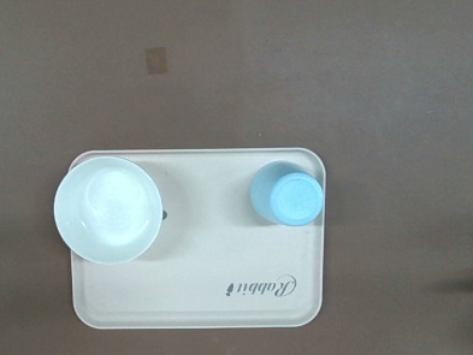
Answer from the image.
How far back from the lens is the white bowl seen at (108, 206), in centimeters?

55.1 centimeters

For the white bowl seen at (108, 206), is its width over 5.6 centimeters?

yes

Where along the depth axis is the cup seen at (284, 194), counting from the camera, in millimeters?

477 millimeters

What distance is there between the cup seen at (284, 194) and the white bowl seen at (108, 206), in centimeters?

20.4 centimeters

